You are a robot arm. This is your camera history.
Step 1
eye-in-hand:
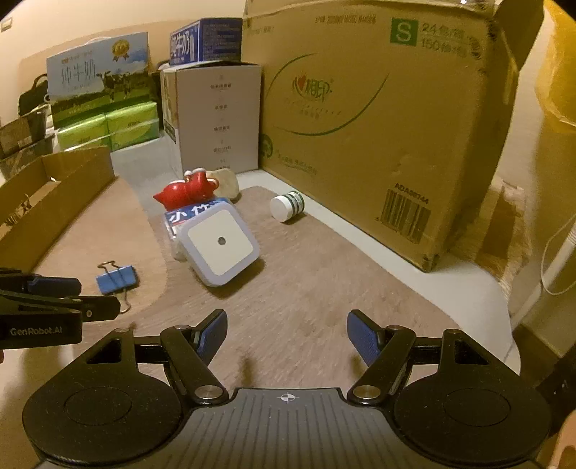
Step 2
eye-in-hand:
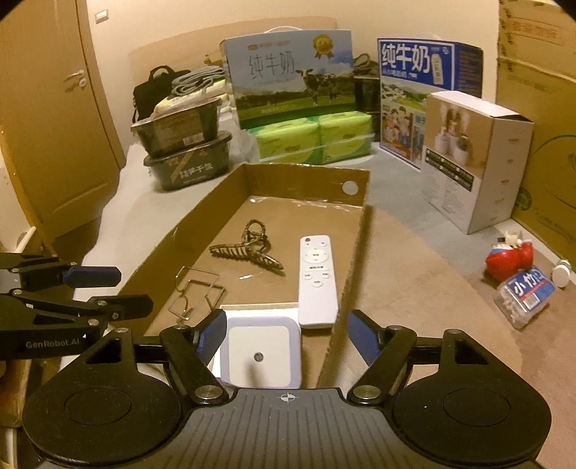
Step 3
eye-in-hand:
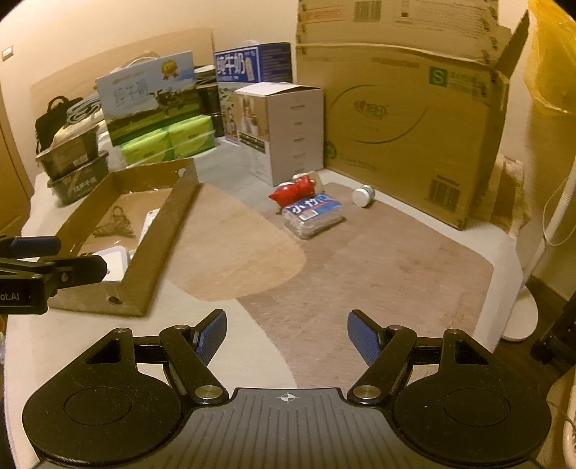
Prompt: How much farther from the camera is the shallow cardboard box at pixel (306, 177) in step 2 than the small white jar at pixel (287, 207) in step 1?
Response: 10cm

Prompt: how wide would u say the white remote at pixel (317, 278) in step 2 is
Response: 4cm

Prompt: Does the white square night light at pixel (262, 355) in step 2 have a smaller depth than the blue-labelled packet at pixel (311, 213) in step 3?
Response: Yes

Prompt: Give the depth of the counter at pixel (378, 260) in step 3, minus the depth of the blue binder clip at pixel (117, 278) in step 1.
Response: 13cm

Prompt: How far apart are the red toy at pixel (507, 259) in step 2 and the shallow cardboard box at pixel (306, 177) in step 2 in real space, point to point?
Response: 31cm

